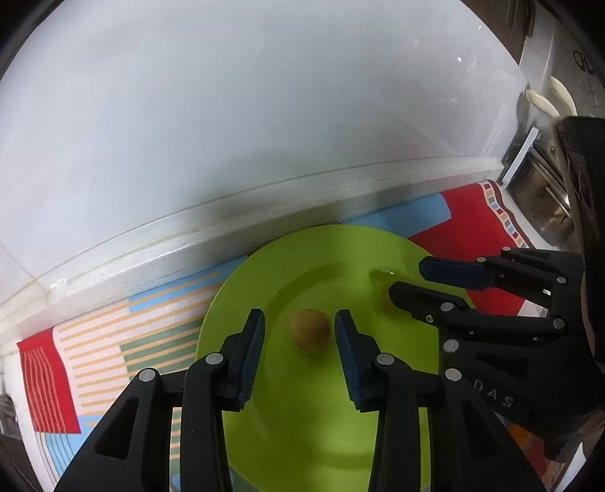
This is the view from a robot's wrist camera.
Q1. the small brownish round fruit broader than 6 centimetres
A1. no

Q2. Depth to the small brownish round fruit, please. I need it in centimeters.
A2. 13.5 centimetres

